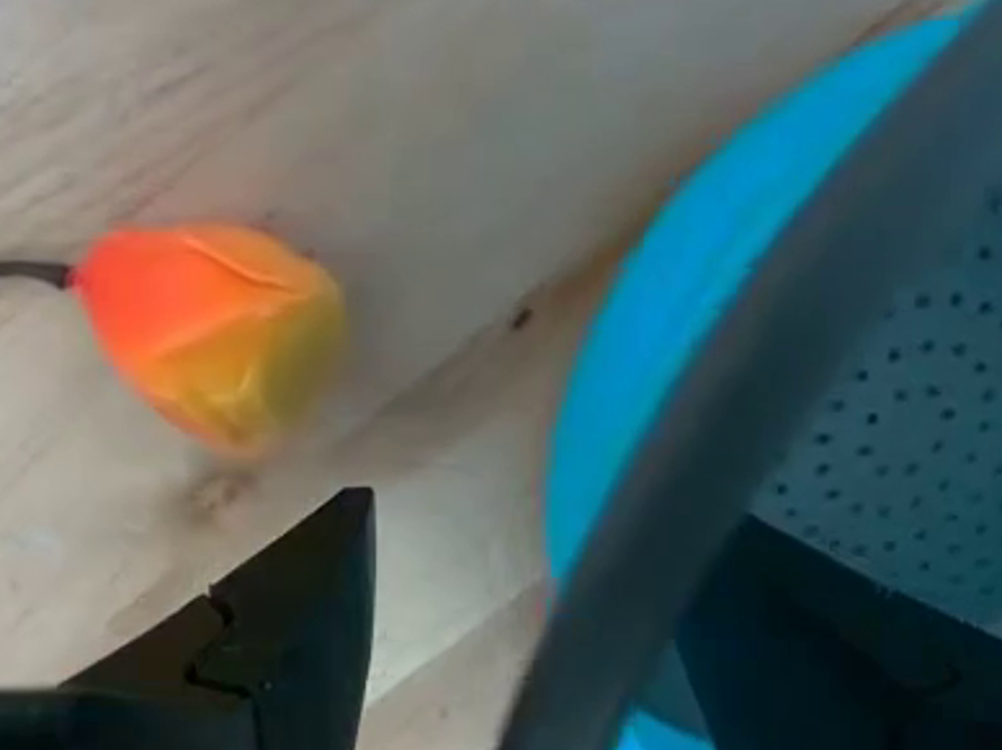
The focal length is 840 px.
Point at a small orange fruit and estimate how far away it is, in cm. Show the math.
Location: (209, 338)
Opposite edges: (114, 369), (227, 223)
Apparent size = √((227 − 114)² + (369 − 223)²) = 185 px
Actual size ≈ 2.4 cm
Depth = focal length × actual size / apparent size = 840 × 2.4 / 185 = 10.9 cm
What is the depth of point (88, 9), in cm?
10.8
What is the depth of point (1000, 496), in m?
0.162
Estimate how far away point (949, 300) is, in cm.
14.5
